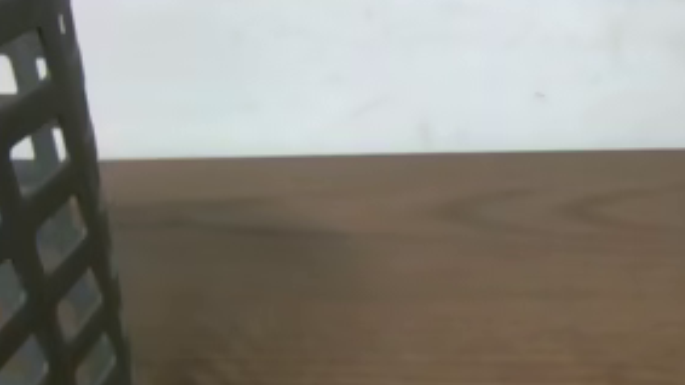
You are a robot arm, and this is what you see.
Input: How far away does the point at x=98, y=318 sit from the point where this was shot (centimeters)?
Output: About 24.4 centimeters from the camera.
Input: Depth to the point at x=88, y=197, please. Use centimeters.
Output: Roughly 23.7 centimeters from the viewpoint.
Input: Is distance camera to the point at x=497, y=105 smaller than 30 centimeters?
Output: No.
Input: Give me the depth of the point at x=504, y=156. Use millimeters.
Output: Its depth is about 587 millimeters.
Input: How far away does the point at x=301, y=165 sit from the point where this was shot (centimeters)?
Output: 60.8 centimeters.
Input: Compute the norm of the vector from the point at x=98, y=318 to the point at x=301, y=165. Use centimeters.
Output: About 37.0 centimeters.
